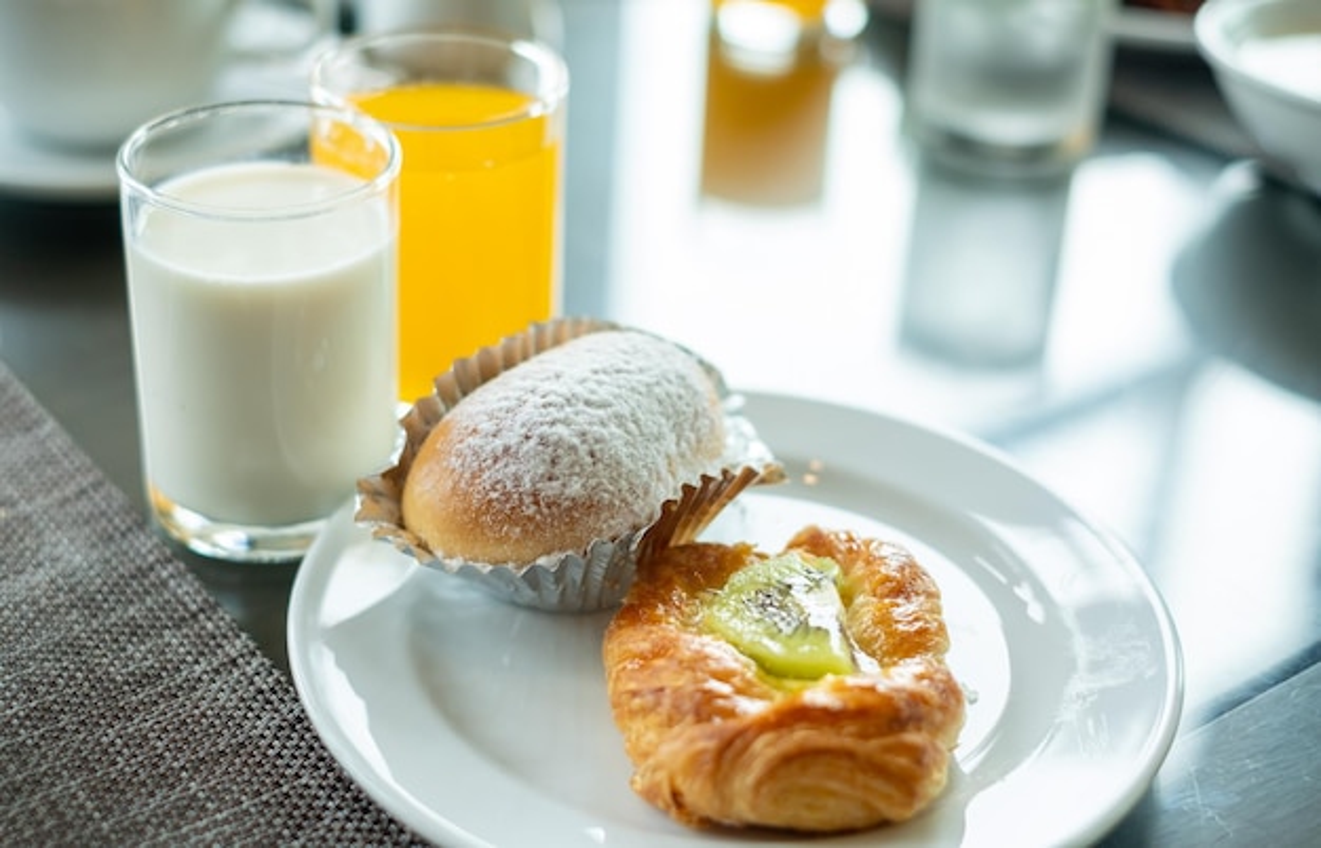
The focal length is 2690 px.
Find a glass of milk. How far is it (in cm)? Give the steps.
Location: (258, 317)
Opposite edges: (258, 557), (262, 102)
Size in pixels = sqrt((262 - 258)^2 + (557 - 102)^2) = 455 px
Actual size ≈ 9.9 cm
Depth = focal length * actual size / size in pixels = 2690 * 9.9 / 455 = 58.5 cm
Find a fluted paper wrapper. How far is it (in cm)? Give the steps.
Location: (602, 555)
Opposite edges: (361, 484), (779, 479)
Size in pixels = sqrt((779 - 361)^2 + (484 - 479)^2) = 418 px
Actual size ≈ 8.9 cm
Depth = focal length * actual size / size in pixels = 2690 * 8.9 / 418 = 57.3 cm
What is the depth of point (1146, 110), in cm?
84.9
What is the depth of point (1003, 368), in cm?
70.6
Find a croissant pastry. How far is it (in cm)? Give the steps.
Location: (786, 684)
Opposite edges: (608, 667), (963, 701)
Size in pixels = sqrt((963 - 608)^2 + (701 - 667)^2) = 357 px
Actual size ≈ 6.8 cm
Depth = focal length * actual size / size in pixels = 2690 * 6.8 / 357 = 51.2 cm
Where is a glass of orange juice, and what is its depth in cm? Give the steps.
Location: (465, 182)
Opposite edges: (444, 30), (482, 342)
Size in pixels = sqrt((482 - 444)^2 + (342 - 30)^2) = 314 px
Actual size ≈ 7.6 cm
Depth = focal length * actual size / size in pixels = 2690 * 7.6 / 314 = 65.1 cm
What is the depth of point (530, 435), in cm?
55.9
